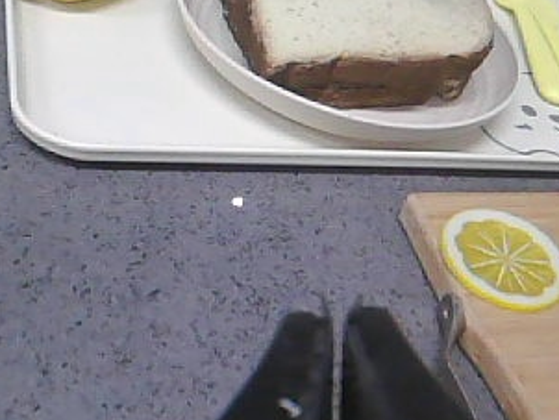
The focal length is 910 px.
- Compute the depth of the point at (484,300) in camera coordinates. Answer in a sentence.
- I'd say 37.0 centimeters.
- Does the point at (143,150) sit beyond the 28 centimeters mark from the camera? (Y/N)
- Y
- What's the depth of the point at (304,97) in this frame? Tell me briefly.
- Close to 44.4 centimeters.
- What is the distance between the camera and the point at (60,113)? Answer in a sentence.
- The depth is 41.9 centimeters.
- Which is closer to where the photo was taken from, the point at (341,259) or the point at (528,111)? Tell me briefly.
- The point at (341,259), it seems.
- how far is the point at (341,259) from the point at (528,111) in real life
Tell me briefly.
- Around 19.0 centimeters, point to point.
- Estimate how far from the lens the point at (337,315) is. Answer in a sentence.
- I'd say 37.0 centimeters.
